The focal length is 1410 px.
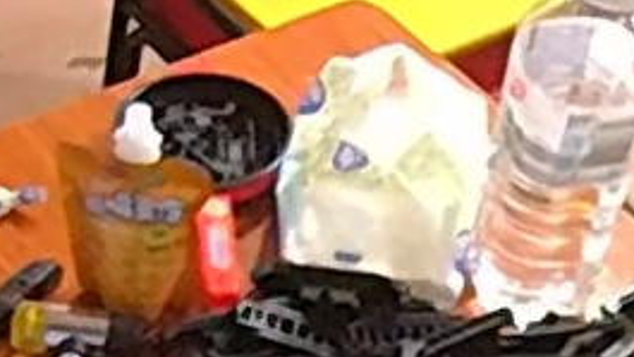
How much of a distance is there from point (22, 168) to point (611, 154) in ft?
1.10

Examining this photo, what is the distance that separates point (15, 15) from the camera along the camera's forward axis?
200.6 centimetres

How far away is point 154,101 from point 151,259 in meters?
0.14

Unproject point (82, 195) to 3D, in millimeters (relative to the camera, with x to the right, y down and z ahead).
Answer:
(-110, 8, 663)

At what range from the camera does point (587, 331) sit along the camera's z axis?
689 millimetres

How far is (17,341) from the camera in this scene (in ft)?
2.22

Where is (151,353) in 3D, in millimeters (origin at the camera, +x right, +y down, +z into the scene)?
(-80, 85, 684)

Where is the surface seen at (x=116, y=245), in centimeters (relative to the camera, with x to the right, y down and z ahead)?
(-9.6, 3.2, 67.6)

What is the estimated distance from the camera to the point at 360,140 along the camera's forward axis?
0.75m

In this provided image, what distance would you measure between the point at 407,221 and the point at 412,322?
0.187 ft

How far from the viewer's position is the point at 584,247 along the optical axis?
2.268 feet

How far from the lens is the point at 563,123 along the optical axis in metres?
0.61

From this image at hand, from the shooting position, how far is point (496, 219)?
692mm

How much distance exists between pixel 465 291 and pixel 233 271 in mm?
120

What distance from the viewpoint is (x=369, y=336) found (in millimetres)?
660

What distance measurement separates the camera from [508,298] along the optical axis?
0.72 m
